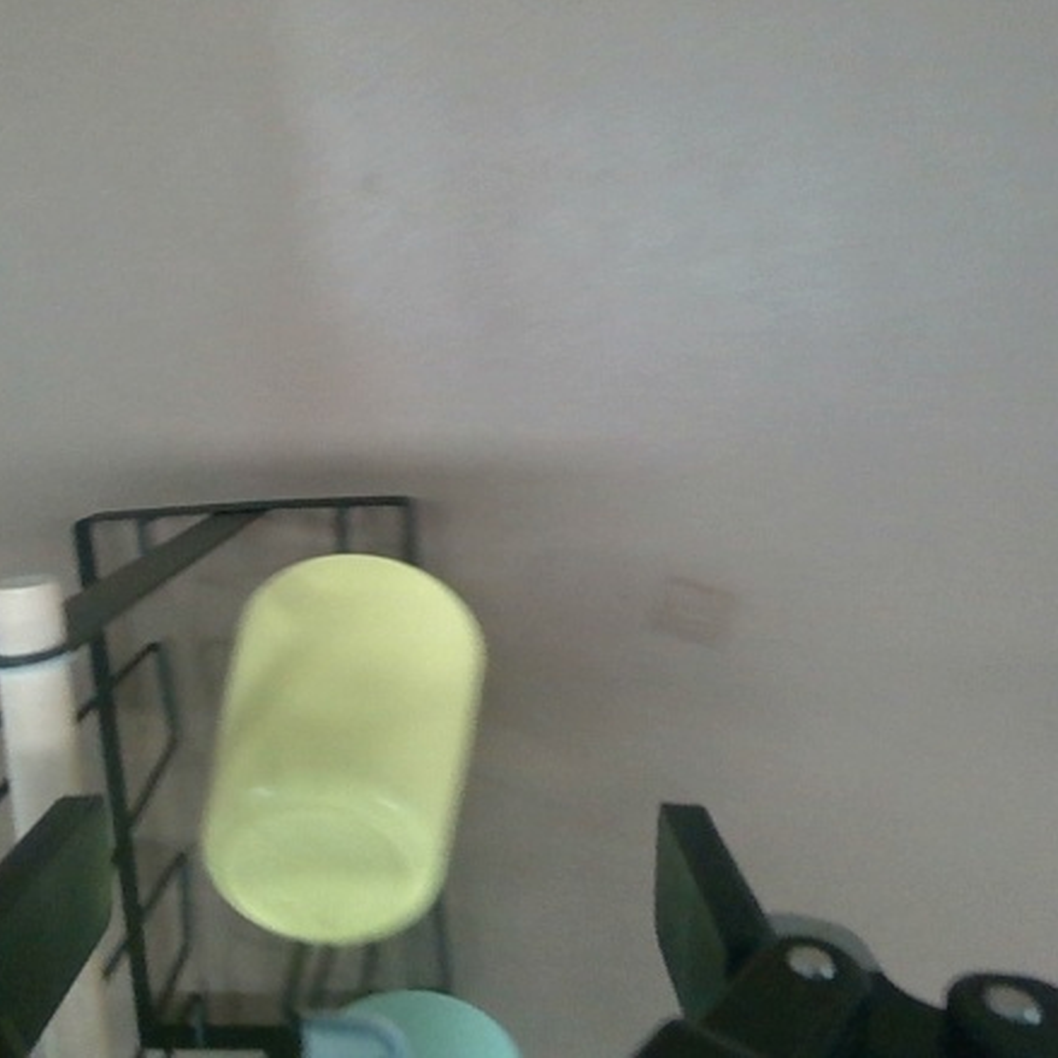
Prompt: is the yellow cup @ [357, 659] thinner than 4 cm across
(A) No
(B) Yes
Response: (A) No

Prompt: Estimate the actual length of the yellow cup @ [357, 659].
(A) 18 cm
(B) 10 cm
Response: (B) 10 cm

Prompt: For this image, determine the depth of the yellow cup @ [357, 659].
(A) 47 cm
(B) 25 cm
Response: (B) 25 cm

